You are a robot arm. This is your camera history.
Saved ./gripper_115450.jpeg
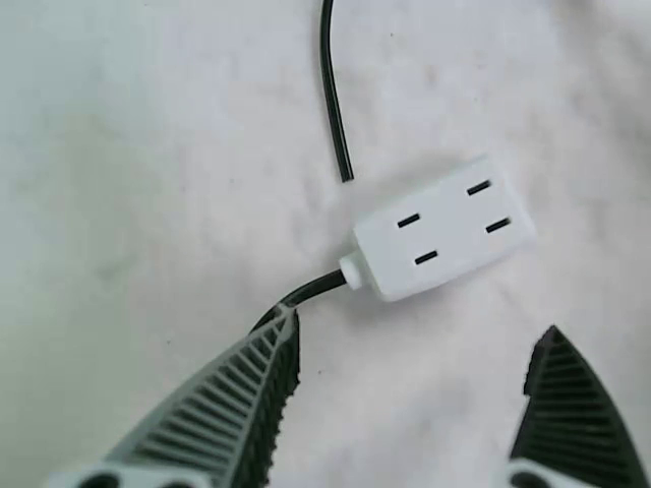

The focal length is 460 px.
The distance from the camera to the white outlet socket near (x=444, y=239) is 13.0 cm.
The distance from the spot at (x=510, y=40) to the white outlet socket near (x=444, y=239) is 7.0 cm.
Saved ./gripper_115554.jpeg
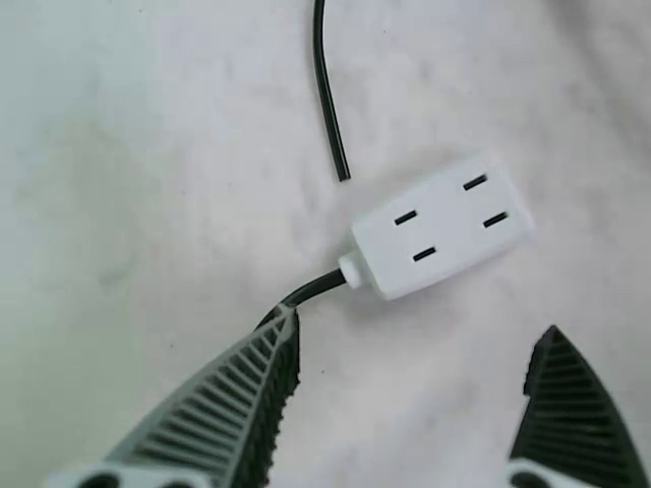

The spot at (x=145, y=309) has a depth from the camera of 16.5 cm.
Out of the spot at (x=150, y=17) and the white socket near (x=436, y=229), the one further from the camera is the spot at (x=150, y=17).
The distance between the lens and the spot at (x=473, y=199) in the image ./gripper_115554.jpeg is 12.8 cm.
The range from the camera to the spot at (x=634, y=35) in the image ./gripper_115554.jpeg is 13.8 cm.
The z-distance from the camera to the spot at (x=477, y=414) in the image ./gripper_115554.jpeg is 14.2 cm.
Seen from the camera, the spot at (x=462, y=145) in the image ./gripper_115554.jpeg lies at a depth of 14.7 cm.
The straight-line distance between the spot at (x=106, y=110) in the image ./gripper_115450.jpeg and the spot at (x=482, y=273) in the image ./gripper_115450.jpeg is 14.6 cm.
